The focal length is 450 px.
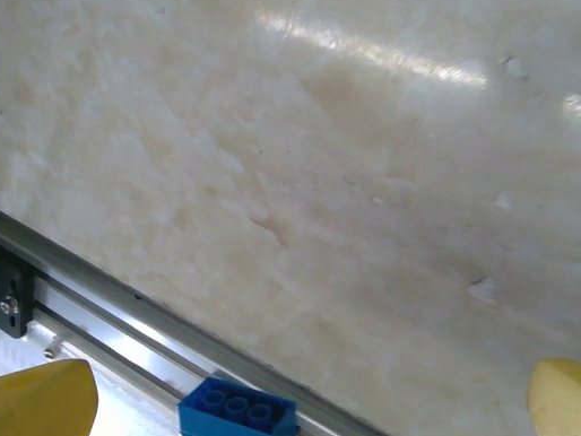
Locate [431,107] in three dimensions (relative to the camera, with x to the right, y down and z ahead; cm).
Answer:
(6.1, -4.8, 18.9)

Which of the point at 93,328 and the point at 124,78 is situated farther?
the point at 93,328

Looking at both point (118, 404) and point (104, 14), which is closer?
point (104, 14)

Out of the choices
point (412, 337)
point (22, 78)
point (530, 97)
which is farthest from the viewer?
point (22, 78)

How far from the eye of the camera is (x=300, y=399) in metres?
0.27

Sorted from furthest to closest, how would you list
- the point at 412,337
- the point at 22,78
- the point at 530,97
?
the point at 22,78 → the point at 412,337 → the point at 530,97

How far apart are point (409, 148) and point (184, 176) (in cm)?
13.0

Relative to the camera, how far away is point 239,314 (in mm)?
268

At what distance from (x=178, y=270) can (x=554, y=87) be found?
0.22 meters

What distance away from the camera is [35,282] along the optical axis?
1.162 feet

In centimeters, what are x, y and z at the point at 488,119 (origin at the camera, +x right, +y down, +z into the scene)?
(8.2, -4.1, 18.0)

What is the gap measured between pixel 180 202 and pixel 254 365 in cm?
10.8

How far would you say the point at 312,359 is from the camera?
0.25 metres

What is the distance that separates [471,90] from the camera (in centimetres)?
18.0

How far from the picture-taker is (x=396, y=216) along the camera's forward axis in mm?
208

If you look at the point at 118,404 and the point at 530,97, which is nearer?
the point at 530,97

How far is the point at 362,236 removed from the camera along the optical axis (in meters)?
0.22

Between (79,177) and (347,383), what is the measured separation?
215 millimetres

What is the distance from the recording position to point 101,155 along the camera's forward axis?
0.932 feet

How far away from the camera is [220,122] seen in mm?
238

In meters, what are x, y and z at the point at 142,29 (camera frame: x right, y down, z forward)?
(-0.081, -0.103, 0.245)

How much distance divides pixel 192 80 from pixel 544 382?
213 millimetres

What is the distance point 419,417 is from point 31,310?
30.6cm
